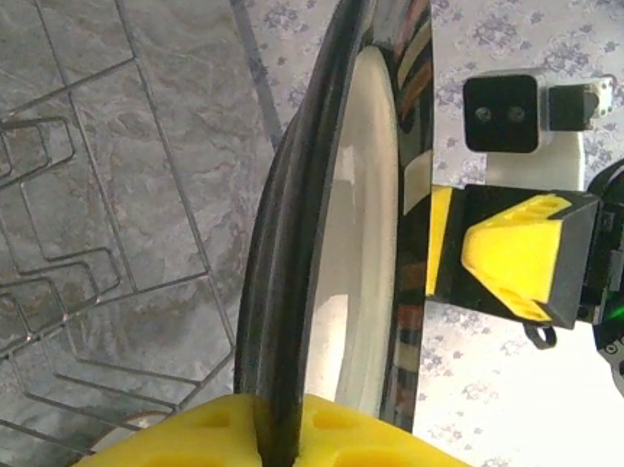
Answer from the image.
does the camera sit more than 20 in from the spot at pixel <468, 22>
Yes.

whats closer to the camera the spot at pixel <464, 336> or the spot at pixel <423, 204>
The spot at pixel <423, 204> is closer.

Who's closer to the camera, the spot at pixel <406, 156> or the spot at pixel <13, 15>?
the spot at pixel <406, 156>

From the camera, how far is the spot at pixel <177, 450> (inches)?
Somewhere near 2.8 in.

